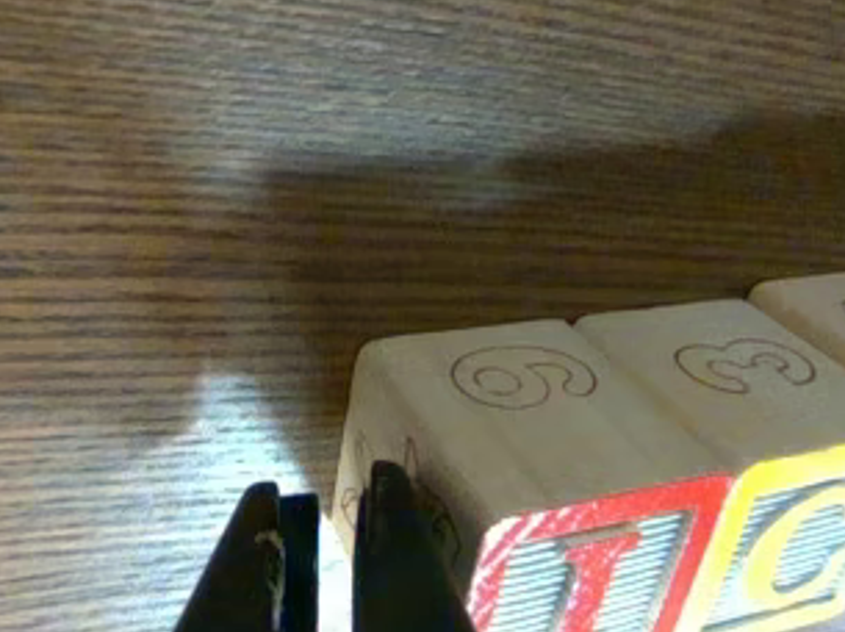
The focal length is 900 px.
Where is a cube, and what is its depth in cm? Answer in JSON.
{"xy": [818, 444], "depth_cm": 9.5}
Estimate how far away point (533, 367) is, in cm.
10.4
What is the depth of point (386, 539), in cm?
7.6
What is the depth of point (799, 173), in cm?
12.0
